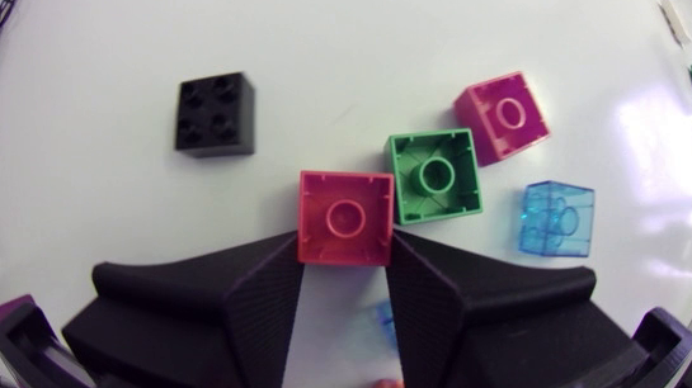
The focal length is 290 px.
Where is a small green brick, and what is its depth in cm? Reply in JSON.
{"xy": [434, 174], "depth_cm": 10.7}
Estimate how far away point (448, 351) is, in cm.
4.2
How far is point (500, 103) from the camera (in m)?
0.10
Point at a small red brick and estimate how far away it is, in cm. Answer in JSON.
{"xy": [346, 218], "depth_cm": 10.3}
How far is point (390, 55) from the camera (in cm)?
12.9
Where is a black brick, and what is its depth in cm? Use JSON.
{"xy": [217, 116], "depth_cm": 10.4}
